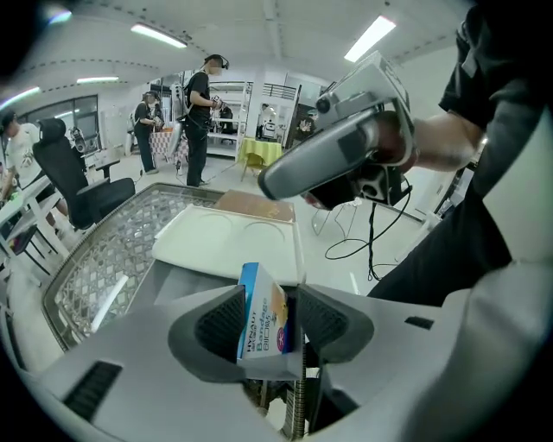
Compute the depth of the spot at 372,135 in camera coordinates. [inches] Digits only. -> 3.0
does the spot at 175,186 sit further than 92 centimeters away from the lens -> No
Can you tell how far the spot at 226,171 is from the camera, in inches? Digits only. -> 95.9
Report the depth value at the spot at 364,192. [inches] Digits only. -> 5.2
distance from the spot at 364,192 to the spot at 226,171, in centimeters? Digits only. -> 270.6
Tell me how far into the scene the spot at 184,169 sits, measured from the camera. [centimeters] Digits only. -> 219.1
